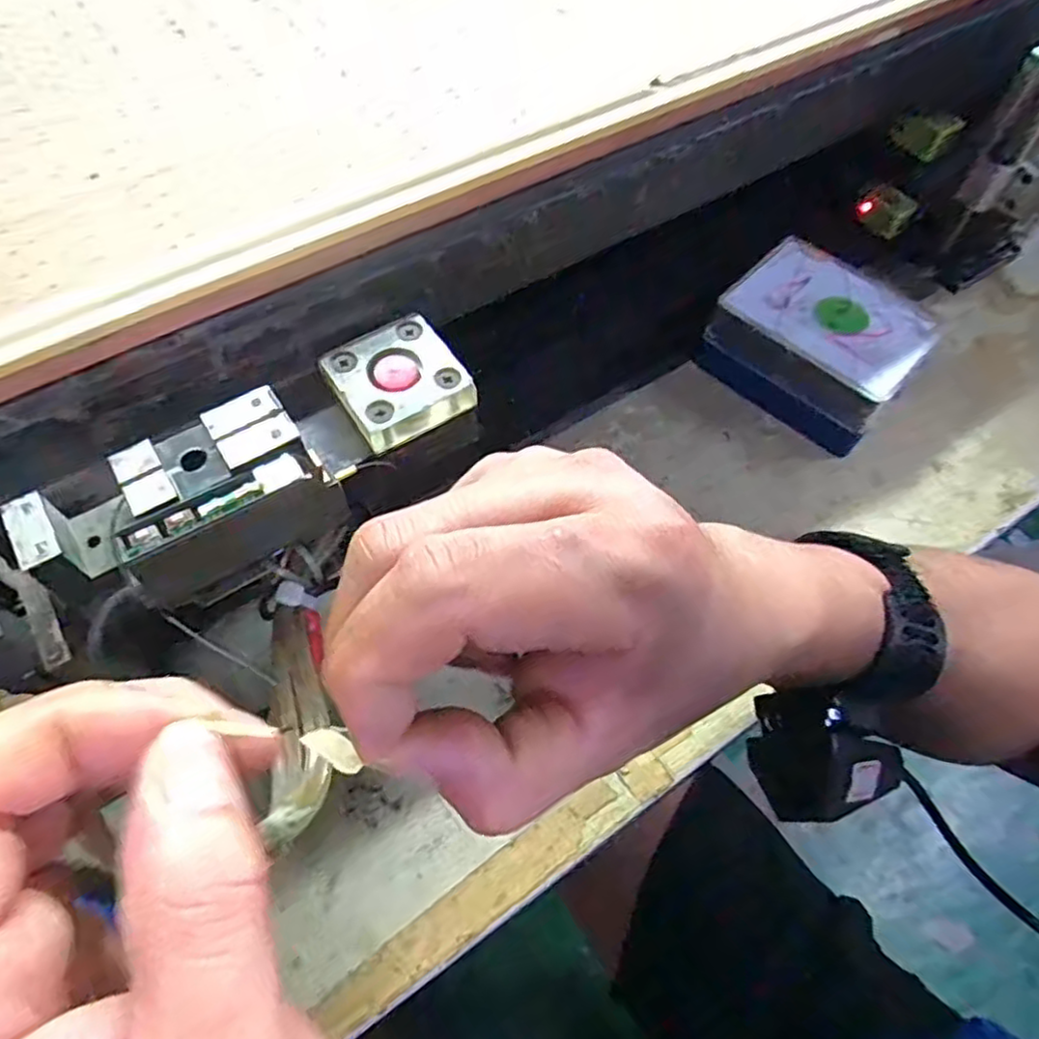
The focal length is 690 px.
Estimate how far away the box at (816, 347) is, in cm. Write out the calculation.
Endpoints: (731, 284), (896, 392)
Real size ≈ 11.6 cm
Size in the image = √((896 - 731)² + (392 - 284)²) = 197 px
Distance from the camera = focal length · real size / size in the image = 690 · 11.6 / 197 = 40.6 cm
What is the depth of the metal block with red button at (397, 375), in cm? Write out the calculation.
Endpoints: (345, 412), (454, 354)
Real size ≈ 4.3 cm
Size in the image = √((454 - 345)² + (412 - 354)²) = 123 px
Distance from the camera = focal length · real size / size in the image = 690 · 4.3 / 123 = 24.1 cm
